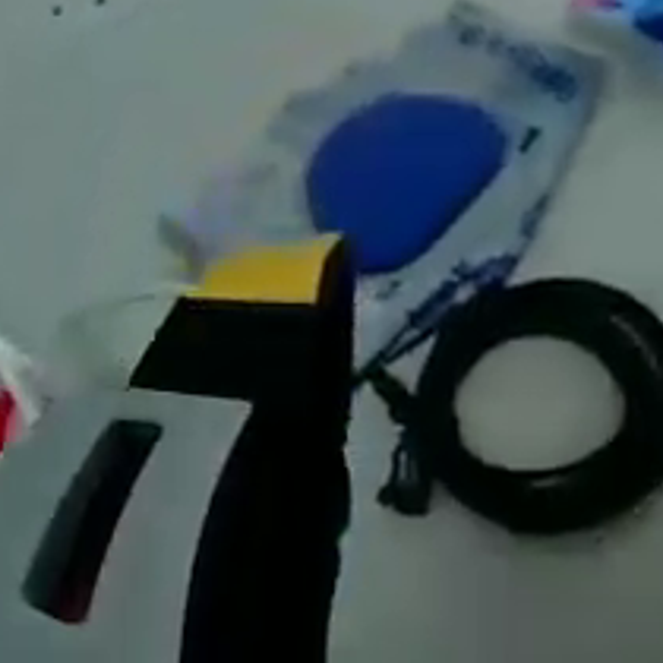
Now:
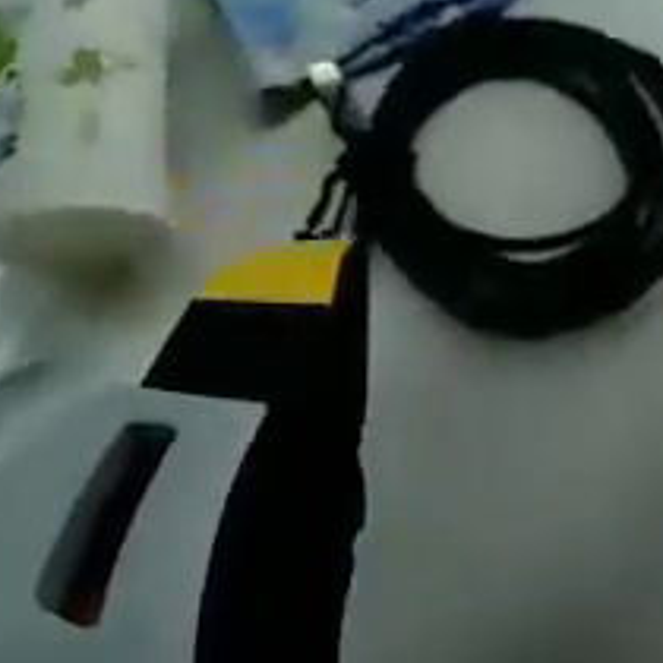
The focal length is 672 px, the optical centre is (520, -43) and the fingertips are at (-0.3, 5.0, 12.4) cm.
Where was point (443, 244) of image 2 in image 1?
[484, 479]
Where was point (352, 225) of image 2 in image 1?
[415, 477]
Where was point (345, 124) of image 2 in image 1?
[397, 406]
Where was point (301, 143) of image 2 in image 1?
[363, 416]
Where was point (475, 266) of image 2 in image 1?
[512, 489]
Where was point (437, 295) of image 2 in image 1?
[486, 517]
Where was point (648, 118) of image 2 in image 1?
[635, 346]
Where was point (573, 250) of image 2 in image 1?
[586, 471]
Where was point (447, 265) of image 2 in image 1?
[491, 497]
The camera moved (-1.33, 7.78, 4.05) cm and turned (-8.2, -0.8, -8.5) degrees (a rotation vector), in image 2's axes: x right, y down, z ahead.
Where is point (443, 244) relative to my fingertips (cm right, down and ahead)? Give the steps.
In image 1: (484, 479)
Lens distortion: too large to triangulate
Depth by eye ≈ 17.1 cm
Right of the camera ≈ -2.1 cm
Down from the camera ≈ 7.8 cm
Offset = (right, down, depth) - fingertips = (-2.1, 7.8, 17.1) - (-0.3, 5.0, 12.4) = (-1.8, 2.8, 4.7) cm
Between the fingers? no
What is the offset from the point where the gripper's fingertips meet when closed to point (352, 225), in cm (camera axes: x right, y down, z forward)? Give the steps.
In image 1: (415, 477)
Lens distortion: too large to triangulate
Depth by eye ≈ 17.4 cm
Right of the camera ≈ -4.7 cm
Down from the camera ≈ 7.5 cm
Offset = (right, down, depth) - fingertips = (-4.7, 7.5, 17.4) - (-0.3, 5.0, 12.4) = (-4.4, 2.5, 5.0) cm
Between the fingers? no
